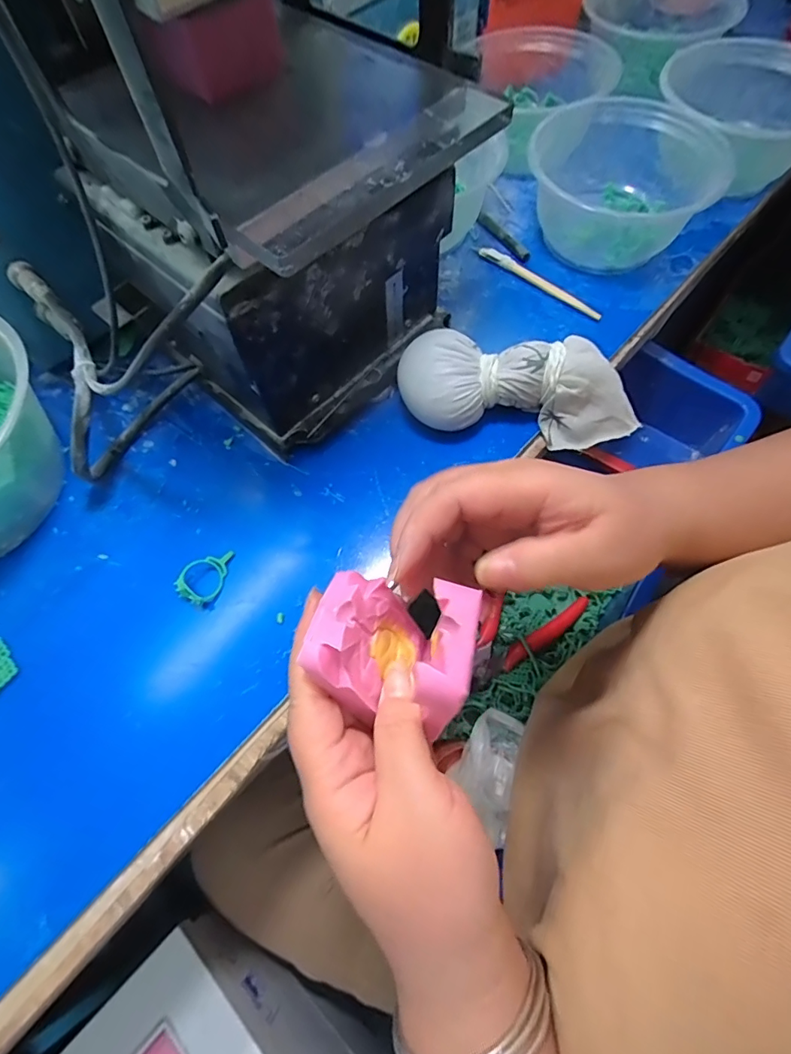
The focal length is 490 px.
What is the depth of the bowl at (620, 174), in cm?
37.2
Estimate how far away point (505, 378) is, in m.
0.281
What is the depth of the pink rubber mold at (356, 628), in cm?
19.2
